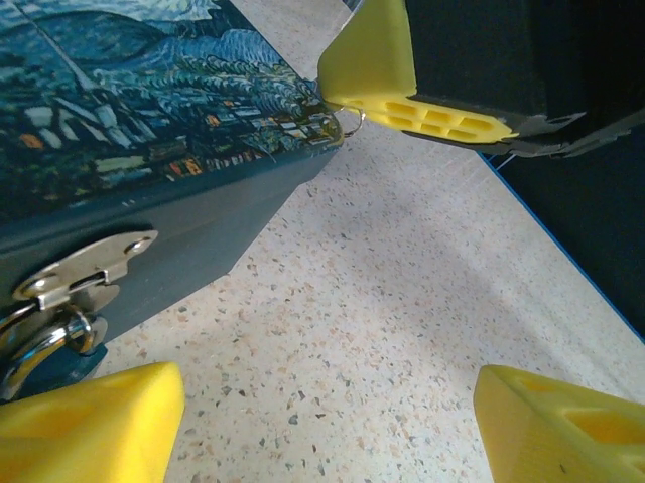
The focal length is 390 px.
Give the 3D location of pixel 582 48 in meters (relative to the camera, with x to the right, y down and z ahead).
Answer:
(0.068, -0.050, 0.101)

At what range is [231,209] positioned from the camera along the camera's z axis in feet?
0.29

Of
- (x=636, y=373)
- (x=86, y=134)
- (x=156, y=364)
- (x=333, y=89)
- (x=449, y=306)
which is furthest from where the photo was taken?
(x=636, y=373)

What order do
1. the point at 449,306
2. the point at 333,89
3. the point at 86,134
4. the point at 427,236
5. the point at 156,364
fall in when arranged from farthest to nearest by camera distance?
the point at 427,236
the point at 449,306
the point at 333,89
the point at 156,364
the point at 86,134

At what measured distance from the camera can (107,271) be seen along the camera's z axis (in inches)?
2.71

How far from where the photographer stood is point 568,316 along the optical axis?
368mm

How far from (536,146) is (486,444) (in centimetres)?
9.0

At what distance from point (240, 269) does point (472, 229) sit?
0.832 feet

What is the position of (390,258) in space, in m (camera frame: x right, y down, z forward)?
(0.042, 0.010, 0.240)

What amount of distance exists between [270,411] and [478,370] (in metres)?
0.14

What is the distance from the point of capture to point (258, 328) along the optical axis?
0.15 metres

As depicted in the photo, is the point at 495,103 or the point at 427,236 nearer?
the point at 495,103

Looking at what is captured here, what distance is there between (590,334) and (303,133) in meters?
0.40

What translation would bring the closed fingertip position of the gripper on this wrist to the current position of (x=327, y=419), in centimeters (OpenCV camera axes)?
(0.0, 3.2, 5.2)

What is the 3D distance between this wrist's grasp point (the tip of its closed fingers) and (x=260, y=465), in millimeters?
49

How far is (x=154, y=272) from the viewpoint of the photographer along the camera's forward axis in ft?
0.31

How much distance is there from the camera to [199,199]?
0.236 ft

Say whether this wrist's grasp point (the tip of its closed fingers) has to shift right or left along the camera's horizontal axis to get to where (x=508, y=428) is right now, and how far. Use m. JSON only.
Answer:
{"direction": "right", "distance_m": 0.036}

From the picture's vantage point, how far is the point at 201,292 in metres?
0.14

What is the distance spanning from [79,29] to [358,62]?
0.242 ft

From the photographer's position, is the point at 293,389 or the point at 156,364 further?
the point at 293,389

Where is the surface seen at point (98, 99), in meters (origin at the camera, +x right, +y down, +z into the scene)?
(-0.039, -0.025, 0.068)

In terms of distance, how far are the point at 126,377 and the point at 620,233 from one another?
2.020 feet

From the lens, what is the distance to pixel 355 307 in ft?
0.63

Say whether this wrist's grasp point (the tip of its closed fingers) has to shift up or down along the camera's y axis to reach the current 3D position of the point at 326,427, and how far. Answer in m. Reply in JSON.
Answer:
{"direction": "down", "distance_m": 0.034}

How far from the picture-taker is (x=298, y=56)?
35.4 cm
